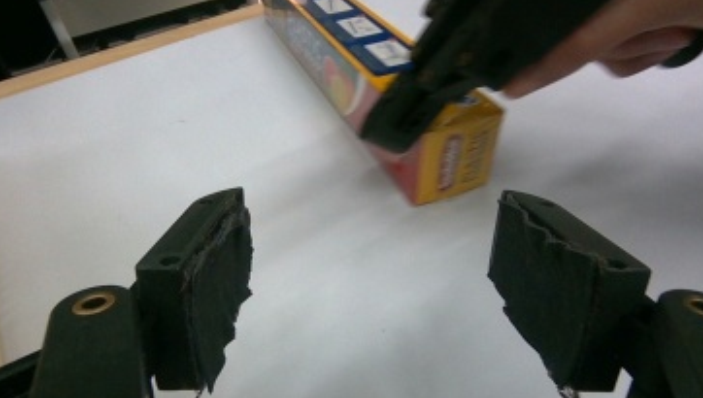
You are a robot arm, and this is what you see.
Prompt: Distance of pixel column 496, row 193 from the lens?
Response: 26 centimetres.

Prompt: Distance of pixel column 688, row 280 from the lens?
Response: 21 centimetres.

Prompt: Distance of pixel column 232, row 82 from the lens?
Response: 37 centimetres.

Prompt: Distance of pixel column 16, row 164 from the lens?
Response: 29 centimetres.

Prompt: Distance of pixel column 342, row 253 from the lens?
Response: 23 centimetres.

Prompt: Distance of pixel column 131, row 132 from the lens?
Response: 32 centimetres.

